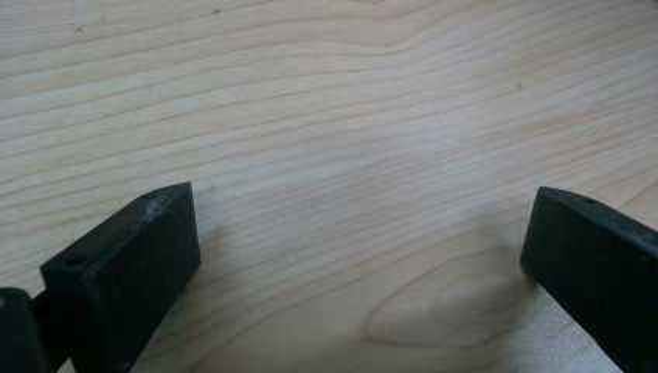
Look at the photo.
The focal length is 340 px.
How far is the surface at (x=393, y=162) from me, looking through this camera (centimetres)? Leave out the unit. Answer: 11.0
Give me the direct distance from the surface at (x=267, y=103) to the surface at (x=457, y=296). [centimetres] Leave out the unit. Answer: 8.7
How far off is the surface at (x=244, y=322) from the surface at (x=34, y=159) (centimetres)? Leave out the unit. Answer: 8.9
please estimate depth for the surface at (x=267, y=103)
[centimetres] Leave out the unit. Answer: 12.0
